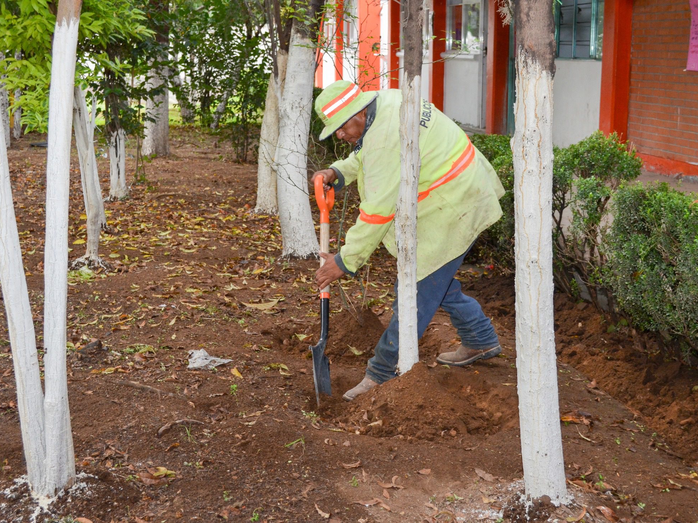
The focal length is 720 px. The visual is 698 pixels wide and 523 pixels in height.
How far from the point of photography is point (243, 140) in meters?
12.8

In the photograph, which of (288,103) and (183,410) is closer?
(183,410)

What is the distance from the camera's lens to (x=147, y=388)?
12.7 feet

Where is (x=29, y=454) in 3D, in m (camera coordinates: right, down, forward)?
(-1.22, 0.74, 2.76)

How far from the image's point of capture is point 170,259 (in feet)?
22.4

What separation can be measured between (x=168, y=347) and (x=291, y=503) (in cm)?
205

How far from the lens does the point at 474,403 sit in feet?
12.8

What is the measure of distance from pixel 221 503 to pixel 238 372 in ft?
4.77

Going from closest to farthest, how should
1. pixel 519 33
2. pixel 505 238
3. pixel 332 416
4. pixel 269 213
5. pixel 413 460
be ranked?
pixel 519 33 < pixel 413 460 < pixel 332 416 < pixel 505 238 < pixel 269 213

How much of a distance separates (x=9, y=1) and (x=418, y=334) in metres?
3.67

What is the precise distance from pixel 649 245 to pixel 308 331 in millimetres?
2308

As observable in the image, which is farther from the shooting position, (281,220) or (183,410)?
(281,220)

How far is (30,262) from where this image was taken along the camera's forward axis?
6.70 m

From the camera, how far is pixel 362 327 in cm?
505

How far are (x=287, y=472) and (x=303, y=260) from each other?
386 cm

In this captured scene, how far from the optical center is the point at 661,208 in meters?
4.03

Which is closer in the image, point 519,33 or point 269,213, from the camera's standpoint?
point 519,33

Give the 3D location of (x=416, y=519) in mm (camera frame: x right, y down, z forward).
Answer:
(258, 985, 2765)

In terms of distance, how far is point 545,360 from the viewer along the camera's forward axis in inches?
102

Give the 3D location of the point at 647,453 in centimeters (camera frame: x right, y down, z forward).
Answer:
(139, 90, 338)

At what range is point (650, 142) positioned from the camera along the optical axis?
10994 millimetres

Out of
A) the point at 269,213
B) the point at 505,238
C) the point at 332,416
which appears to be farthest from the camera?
the point at 269,213

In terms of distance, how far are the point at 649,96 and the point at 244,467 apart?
9.79 meters
